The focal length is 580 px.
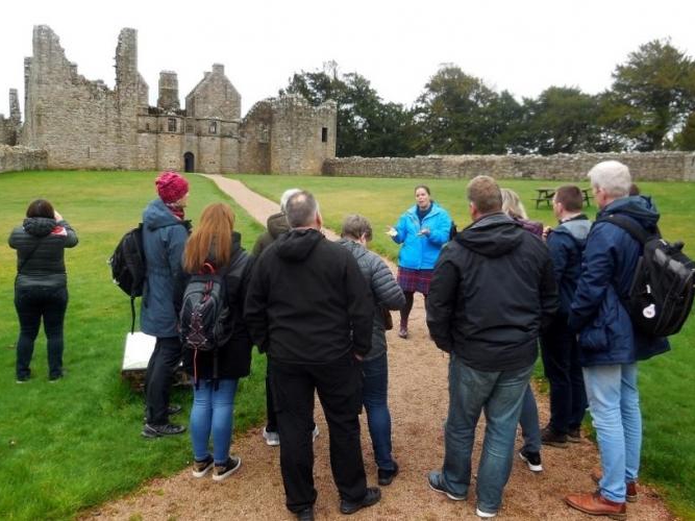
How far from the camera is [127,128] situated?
39.7 metres

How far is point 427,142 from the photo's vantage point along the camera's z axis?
58.7 m

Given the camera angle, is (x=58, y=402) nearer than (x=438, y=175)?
Yes

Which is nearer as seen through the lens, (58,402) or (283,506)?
(283,506)

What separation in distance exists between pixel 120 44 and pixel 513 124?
119ft

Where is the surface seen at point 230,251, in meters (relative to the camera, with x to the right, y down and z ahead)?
(-0.80, -0.06, 4.03)

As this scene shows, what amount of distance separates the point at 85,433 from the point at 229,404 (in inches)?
66.9

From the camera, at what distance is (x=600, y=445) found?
3.70 meters

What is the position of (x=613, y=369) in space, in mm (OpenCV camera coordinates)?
(1660, 680, 3597)

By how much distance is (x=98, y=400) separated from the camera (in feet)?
18.5

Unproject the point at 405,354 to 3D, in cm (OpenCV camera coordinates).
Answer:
(68, 110, 680)

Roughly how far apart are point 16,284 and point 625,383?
5645mm

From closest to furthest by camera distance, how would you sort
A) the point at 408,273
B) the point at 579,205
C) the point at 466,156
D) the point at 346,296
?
the point at 346,296, the point at 579,205, the point at 408,273, the point at 466,156

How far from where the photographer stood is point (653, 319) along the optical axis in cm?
339

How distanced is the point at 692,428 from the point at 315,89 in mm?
59577

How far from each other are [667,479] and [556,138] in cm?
5588

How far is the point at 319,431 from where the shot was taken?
16.6 ft

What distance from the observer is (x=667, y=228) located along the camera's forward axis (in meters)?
14.0

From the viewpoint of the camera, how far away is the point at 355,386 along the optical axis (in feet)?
12.0

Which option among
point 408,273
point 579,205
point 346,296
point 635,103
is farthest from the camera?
point 635,103

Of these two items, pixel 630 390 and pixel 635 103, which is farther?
pixel 635 103

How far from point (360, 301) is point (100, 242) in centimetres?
1268

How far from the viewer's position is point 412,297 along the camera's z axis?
7313mm
